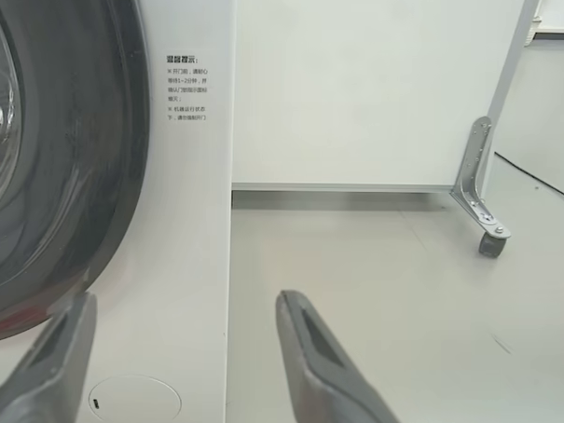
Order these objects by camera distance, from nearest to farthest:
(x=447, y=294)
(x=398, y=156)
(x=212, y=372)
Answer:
(x=212, y=372), (x=447, y=294), (x=398, y=156)

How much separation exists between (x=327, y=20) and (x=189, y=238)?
26.53 inches

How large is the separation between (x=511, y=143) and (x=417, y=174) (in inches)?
27.54

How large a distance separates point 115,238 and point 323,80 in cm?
71.7

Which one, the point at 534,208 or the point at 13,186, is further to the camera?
the point at 534,208

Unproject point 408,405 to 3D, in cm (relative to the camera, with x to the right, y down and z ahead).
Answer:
(18.2, 27.7, 65.8)

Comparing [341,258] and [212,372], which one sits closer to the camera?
[212,372]

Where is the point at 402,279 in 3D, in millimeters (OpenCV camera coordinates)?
(234, 138, 952)

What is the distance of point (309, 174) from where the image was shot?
108.8 centimetres

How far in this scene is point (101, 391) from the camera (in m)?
0.477

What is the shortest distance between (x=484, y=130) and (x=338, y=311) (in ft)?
1.773

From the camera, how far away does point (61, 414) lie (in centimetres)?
7.3

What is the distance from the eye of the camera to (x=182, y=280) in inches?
16.83

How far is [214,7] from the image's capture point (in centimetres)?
33.1

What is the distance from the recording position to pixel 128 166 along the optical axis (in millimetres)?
346

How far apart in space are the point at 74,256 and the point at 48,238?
2.6 cm

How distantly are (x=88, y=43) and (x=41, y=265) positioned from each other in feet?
0.596

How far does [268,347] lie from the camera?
0.739m

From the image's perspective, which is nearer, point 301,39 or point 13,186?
point 13,186

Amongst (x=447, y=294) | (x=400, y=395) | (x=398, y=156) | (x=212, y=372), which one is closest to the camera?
(x=212, y=372)

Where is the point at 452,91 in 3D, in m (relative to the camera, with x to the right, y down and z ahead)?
(0.339, -0.236, 1.059)

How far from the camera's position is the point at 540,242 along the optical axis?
3.652 ft

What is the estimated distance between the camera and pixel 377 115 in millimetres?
1052
